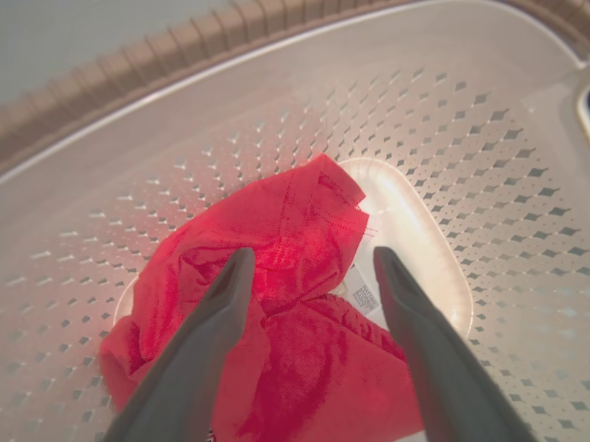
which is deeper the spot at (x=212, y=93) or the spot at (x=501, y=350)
The spot at (x=501, y=350)
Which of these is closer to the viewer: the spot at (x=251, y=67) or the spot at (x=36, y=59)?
The spot at (x=251, y=67)
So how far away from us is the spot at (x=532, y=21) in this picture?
108 millimetres
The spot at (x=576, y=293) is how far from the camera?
144 millimetres
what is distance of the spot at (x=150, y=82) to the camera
112 millimetres
